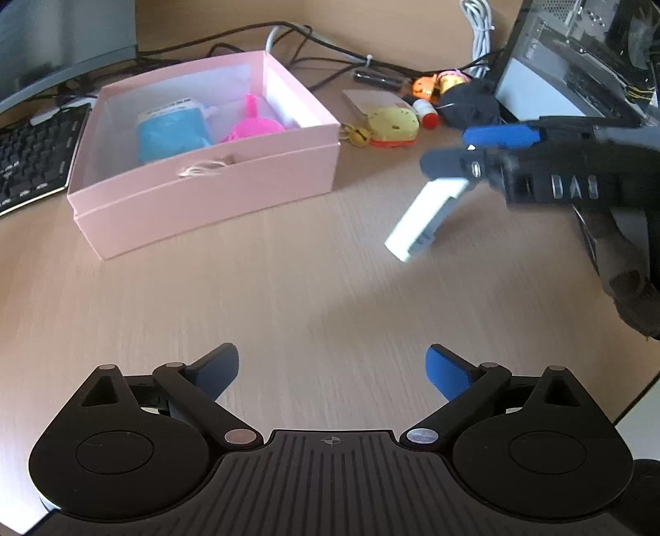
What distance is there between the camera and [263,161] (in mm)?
197

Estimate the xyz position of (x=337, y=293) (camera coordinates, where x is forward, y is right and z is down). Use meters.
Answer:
(0.208, 0.004, 0.015)

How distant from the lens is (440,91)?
394 millimetres

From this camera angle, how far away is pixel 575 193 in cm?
8.9

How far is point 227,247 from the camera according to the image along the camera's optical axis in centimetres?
21.6

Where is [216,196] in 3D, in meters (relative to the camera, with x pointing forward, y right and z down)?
(0.203, -0.081, -0.053)

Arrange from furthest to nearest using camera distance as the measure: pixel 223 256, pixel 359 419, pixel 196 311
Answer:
pixel 223 256 > pixel 196 311 > pixel 359 419

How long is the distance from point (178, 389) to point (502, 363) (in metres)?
0.210

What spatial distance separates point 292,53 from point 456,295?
415 millimetres

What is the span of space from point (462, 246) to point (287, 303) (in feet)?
0.511

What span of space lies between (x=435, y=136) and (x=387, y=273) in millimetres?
227

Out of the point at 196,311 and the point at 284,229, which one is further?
the point at 284,229

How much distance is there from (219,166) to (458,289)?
0.635 feet

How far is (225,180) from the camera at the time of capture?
195 mm

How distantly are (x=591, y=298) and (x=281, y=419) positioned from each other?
324mm

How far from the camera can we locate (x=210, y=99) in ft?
0.979

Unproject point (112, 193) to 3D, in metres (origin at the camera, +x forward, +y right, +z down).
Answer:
(0.155, -0.138, -0.050)

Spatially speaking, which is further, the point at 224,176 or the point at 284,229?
the point at 284,229

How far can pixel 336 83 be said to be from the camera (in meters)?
0.386

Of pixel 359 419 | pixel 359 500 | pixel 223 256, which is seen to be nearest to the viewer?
pixel 359 500

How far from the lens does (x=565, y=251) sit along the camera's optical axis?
273 mm

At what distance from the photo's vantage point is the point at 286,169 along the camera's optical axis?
0.698 ft
